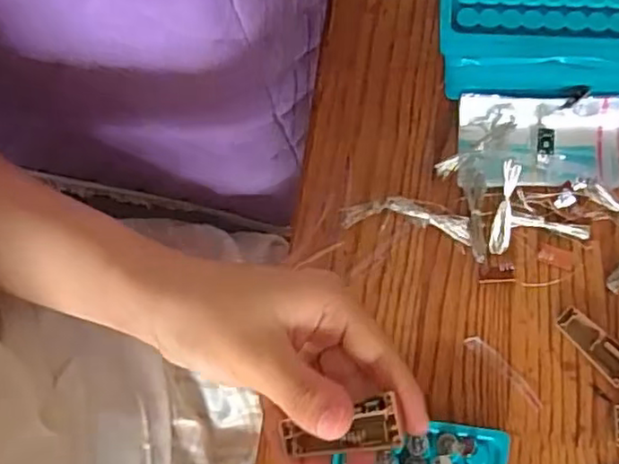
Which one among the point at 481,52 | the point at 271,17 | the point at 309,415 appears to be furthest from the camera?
the point at 271,17

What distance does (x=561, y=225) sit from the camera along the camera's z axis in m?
0.372

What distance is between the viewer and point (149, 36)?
13.57 inches

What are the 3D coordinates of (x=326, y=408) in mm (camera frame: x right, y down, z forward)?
(8, 67, 248)

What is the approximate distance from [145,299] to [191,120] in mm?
168

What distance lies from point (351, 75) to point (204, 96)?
103 millimetres

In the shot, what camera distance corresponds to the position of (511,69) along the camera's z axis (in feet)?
1.196

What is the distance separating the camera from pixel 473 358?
1.203 feet

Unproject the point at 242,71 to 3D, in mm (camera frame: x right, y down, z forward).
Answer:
(-35, -90, 377)

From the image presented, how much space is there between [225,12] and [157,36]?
1.42 inches

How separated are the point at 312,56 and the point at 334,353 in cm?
27.3

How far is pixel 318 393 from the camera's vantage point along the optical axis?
25.1 centimetres

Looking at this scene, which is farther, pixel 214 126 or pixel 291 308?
pixel 214 126

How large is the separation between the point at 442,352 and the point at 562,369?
0.230 feet

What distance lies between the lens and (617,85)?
364 mm

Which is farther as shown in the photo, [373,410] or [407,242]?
[407,242]

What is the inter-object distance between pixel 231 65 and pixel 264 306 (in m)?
0.159

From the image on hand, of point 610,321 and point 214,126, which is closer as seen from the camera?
point 610,321

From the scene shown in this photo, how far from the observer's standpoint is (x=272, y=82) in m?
0.417

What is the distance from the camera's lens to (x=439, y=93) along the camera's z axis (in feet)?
1.381

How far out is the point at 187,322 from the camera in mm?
267

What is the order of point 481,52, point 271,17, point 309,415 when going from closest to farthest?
point 309,415 < point 481,52 < point 271,17

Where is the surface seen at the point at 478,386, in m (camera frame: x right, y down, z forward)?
(0.099, 0.089, 0.363)
